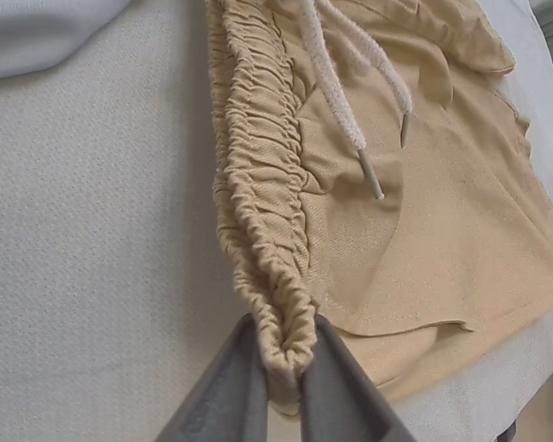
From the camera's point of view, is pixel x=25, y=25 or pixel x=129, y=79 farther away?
pixel x=129, y=79

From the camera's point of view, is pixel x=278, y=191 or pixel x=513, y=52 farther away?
pixel x=513, y=52

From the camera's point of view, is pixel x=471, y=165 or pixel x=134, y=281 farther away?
pixel x=471, y=165

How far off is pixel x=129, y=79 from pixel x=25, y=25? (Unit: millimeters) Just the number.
45

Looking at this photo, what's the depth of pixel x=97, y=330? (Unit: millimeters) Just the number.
107

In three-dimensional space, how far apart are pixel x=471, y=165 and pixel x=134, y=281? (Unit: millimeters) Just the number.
255

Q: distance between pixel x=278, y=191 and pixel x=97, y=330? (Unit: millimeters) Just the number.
76

